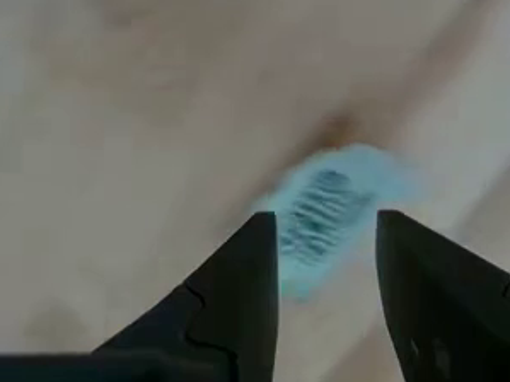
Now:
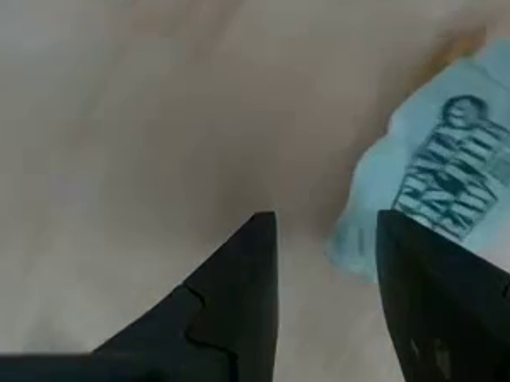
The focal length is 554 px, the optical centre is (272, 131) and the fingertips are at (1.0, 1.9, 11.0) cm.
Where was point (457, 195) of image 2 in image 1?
[319, 233]
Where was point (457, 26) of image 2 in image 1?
[335, 110]
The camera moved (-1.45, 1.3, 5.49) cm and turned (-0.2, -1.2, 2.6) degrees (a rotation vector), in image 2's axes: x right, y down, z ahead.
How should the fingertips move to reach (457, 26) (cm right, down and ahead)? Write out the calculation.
Same point in image 1: (335, 110)
Lens distortion: small
Without the rotation = (335, 110) rotated by (0.2, 1.2, -2.6) degrees = (346, 105)
Shift in x = 346 - 457 = -111 px
Pixels from centre = 346 - 272 = 74 px
Depth = (focal length * move right - pixels from centre * move ahead) / shift = (554 * (-1.45) - 74 * 5.49) / (-111) = (-803.3 - 406.26) / (-111) = -1209.56 / (-111) = 10.9 cm
Right of the camera = (x - centre x) * depth / focal length = (457 - 272) * 10.9 / 554 = 3.6 cm
Down from the camera = (y - centre y) * depth / focal length = (26 - 131) * 10.9 / 554 = -2.1 cm
From the fingertips = (right, down, depth) - fingertips = (3.6, -2.1, 10.9) - (1.0, 1.9, 11.0) = (2.6, -4.0, -0.1) cm
Between the fingers? no
